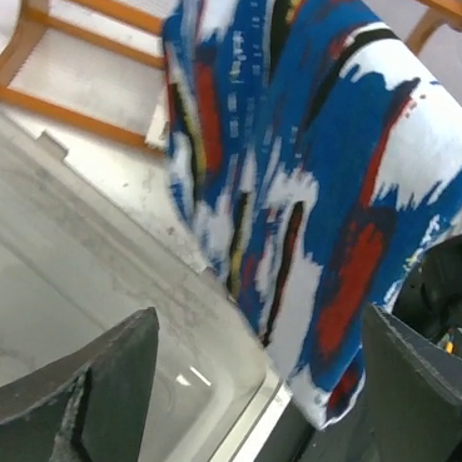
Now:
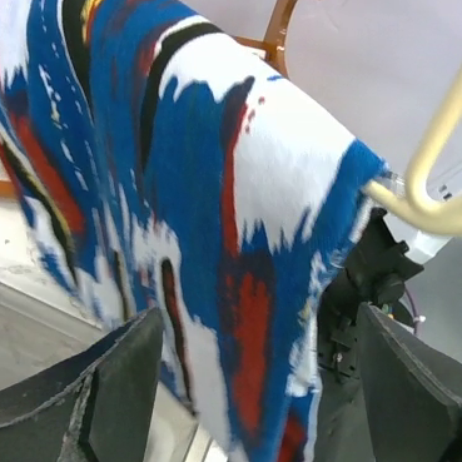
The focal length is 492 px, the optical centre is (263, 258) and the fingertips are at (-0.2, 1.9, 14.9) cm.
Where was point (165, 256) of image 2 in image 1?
[301, 199]
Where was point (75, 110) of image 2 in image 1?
[251, 72]
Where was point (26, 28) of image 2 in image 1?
[236, 0]
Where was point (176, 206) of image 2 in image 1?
[326, 161]
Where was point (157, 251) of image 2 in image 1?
[294, 194]
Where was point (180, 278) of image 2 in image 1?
[308, 219]
